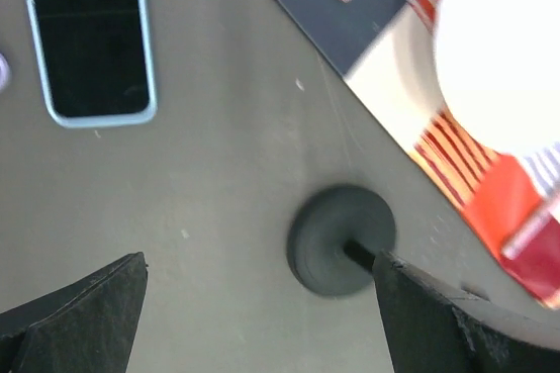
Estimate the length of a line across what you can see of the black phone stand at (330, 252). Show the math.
True size ≈ 10.9 cm
Edges: (308, 288), (370, 190)
Size in pixels = sqrt((370 - 308)^2 + (288 - 190)^2) = 116 px
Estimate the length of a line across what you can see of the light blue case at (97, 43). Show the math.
True size ≈ 7.8 cm
Edges: (35, 51), (150, 38)
Size in pixels = sqrt((150 - 35)^2 + (51 - 38)^2) = 116 px
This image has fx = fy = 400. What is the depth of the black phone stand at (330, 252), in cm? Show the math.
Distance from the camera = focal length * true size / size in pixels = 400 * 10.9 / 116 = 37.6 cm
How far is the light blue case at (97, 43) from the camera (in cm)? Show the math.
Distance from the camera = focal length * true size / size in pixels = 400 * 7.8 / 116 = 26.9 cm
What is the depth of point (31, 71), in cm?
27.8
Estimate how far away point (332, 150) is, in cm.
35.7
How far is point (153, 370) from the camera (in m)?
0.367
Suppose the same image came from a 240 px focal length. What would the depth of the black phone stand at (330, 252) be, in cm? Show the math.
Distance from the camera = focal length * true size / size in pixels = 240 * 10.9 / 116 = 22.6 cm
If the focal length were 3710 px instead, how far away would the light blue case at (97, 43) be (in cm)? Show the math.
Distance from the camera = focal length * true size / size in pixels = 3710 * 7.8 / 116 = 249.5 cm
